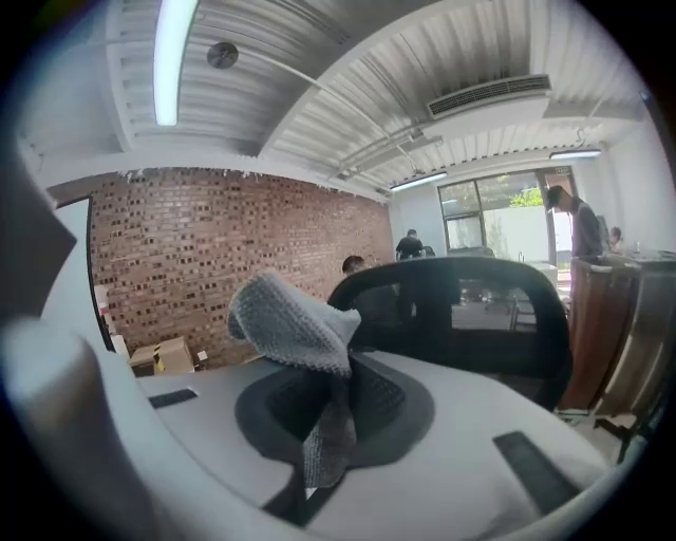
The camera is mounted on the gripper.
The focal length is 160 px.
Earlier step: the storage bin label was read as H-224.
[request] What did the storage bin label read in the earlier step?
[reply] H-224
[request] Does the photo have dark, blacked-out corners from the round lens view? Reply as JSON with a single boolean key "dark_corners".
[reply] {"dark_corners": true}
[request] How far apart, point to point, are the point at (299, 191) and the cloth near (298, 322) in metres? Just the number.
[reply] 2.39
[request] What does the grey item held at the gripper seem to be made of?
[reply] It seems to be made of a soft, textured woven fabric.
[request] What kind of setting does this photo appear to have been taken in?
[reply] An office or workshop-like room
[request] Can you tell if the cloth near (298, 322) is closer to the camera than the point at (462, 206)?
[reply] yep
